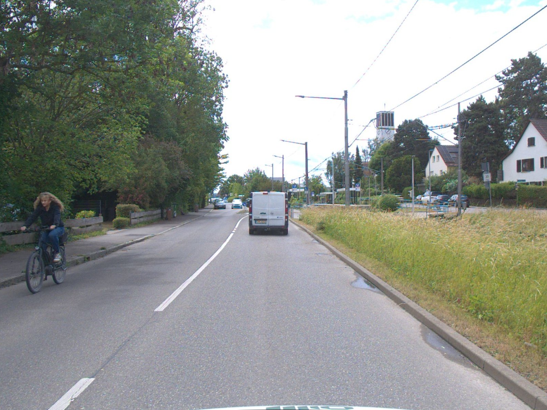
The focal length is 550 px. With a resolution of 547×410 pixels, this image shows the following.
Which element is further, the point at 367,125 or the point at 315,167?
the point at 315,167

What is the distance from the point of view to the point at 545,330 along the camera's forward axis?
18.5 ft

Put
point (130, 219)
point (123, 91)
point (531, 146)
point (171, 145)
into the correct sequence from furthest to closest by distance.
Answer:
point (531, 146)
point (171, 145)
point (130, 219)
point (123, 91)

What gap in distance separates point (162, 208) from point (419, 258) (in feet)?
119

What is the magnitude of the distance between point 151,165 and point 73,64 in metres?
19.4

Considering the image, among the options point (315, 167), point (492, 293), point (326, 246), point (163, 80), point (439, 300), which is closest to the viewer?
point (492, 293)

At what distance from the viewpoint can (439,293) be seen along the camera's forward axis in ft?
28.4

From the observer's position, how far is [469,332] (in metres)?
6.19

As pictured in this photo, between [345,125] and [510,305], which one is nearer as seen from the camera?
[510,305]

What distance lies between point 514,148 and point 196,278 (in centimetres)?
6785

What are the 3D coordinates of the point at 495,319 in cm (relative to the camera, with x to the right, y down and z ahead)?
(270, 133, 668)

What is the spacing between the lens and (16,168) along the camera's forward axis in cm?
1914

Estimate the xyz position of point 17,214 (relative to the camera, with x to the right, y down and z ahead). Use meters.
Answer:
(-8.15, 0.29, 17.73)

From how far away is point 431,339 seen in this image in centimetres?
637

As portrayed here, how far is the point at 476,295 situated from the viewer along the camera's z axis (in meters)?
7.25

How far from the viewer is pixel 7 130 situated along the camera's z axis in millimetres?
16070

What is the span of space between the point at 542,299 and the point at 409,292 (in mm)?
2822

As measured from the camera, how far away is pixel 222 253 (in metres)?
16.5

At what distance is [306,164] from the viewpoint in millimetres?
75443

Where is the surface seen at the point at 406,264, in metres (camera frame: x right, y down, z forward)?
(2.66, 1.13, 10.99)

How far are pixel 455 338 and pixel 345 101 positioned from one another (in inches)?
1401

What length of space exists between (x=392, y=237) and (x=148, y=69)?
322 inches
